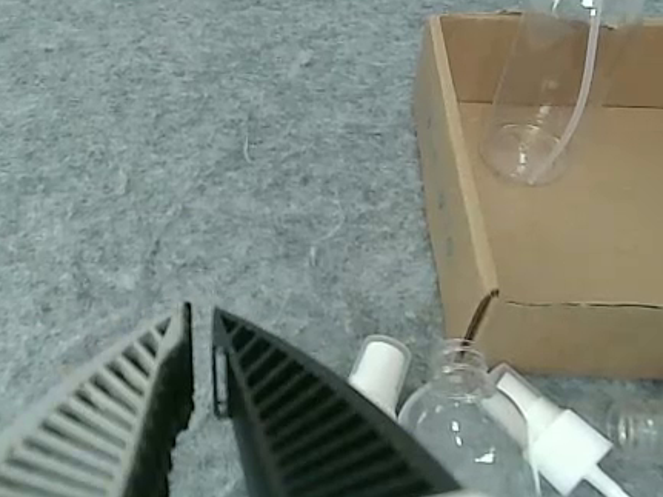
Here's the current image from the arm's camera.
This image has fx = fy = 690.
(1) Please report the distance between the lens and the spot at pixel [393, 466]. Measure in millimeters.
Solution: 92 mm
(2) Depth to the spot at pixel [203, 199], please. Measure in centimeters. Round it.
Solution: 28 cm
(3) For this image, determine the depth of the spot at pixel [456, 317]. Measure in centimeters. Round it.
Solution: 24 cm
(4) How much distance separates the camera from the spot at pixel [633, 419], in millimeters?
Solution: 234 mm
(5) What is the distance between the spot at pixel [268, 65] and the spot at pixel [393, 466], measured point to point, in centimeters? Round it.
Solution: 27 cm
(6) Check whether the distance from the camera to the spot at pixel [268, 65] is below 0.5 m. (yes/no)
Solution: yes
